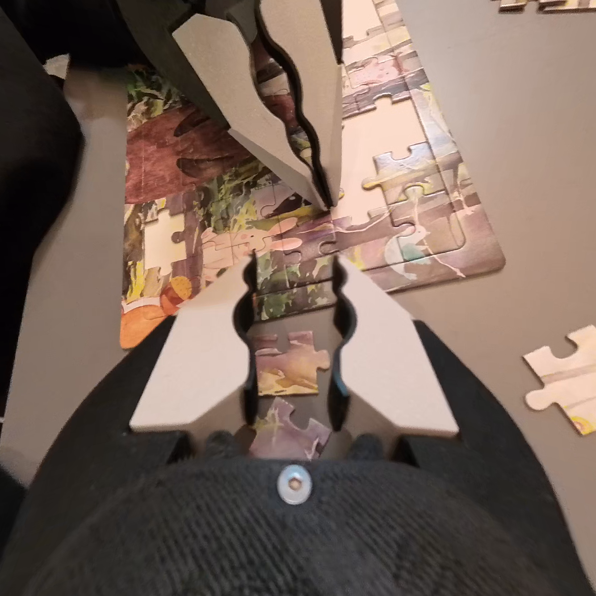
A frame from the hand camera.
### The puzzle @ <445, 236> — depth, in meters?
~0.150 meters

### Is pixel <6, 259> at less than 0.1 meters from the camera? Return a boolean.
false

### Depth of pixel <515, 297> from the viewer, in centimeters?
~13.7 centimeters

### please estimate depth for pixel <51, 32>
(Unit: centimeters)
~24.3 centimeters

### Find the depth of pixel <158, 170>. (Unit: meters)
~0.206 meters

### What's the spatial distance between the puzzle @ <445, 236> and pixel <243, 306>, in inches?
~4.4 inches

